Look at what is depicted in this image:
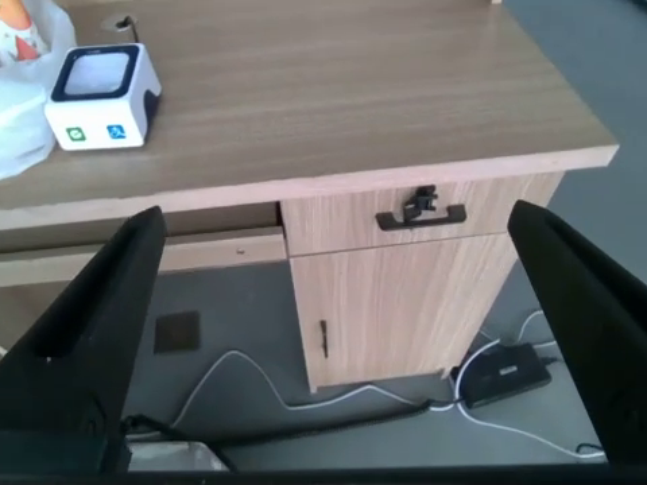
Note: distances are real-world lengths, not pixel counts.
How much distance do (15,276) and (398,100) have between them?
21.31 inches

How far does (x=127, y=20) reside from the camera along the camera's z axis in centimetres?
68.7

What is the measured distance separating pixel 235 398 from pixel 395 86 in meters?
0.77

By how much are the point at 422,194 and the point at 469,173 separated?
56 millimetres

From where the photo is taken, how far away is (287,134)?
0.51 meters

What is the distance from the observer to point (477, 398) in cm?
104.7

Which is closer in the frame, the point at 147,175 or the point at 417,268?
the point at 147,175

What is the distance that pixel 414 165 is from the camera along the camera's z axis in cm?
47.7

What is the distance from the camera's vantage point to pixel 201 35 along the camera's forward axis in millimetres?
649

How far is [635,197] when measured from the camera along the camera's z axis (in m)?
1.46

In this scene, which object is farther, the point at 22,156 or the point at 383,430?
the point at 383,430

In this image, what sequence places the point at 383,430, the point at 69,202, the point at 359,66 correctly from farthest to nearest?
1. the point at 383,430
2. the point at 359,66
3. the point at 69,202

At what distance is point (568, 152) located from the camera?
0.48 m

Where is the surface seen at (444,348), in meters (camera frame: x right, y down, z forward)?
(0.249, 0.219, 0.926)

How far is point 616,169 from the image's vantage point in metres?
1.53

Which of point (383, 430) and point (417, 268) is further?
point (383, 430)

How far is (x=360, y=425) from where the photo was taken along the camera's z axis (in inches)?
39.95

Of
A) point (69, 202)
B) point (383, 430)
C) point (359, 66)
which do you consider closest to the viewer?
point (69, 202)

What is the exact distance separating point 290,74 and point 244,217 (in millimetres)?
206

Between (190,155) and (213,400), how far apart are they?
0.70m

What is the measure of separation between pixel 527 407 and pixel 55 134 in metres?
1.09

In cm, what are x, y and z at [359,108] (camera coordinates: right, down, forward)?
(4.3, -16.5, 54.0)

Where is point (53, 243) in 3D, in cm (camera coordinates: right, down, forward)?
(-34.1, 0.1, 53.7)
